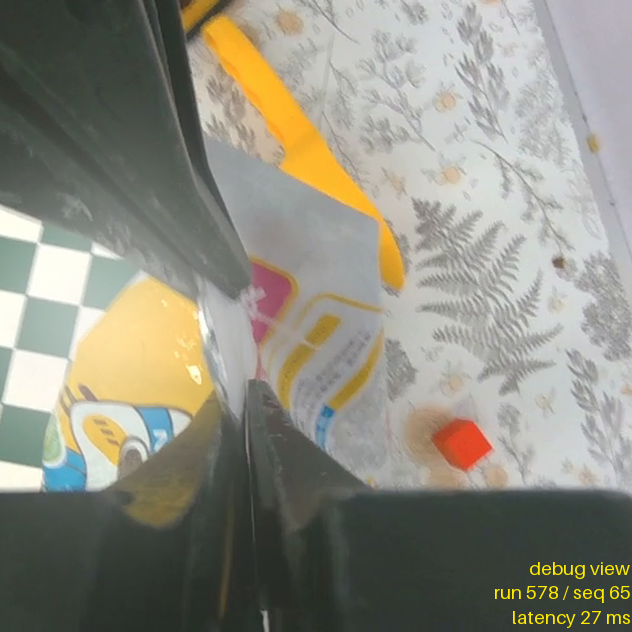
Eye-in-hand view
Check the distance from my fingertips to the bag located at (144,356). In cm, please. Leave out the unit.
4.9
